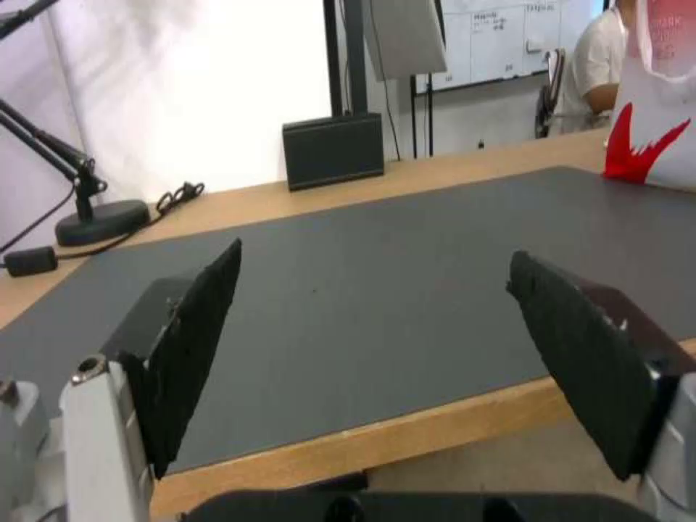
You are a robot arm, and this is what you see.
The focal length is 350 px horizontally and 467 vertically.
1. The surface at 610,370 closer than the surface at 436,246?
Yes
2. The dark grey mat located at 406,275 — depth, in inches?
Maybe 14.4 inches.
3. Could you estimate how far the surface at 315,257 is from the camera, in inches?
Depth: 16.3 inches.
